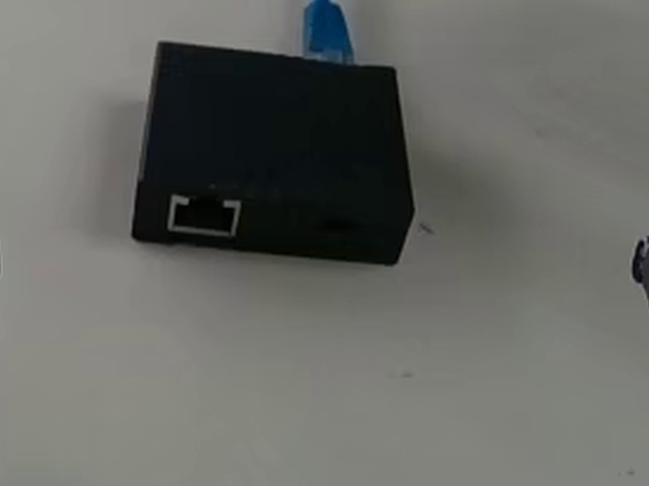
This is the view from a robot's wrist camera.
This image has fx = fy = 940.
Along the camera's viewing axis, the small black box located at (274, 149) is 19 cm out.
The small black box located at (274, 149) measures 5 cm across.
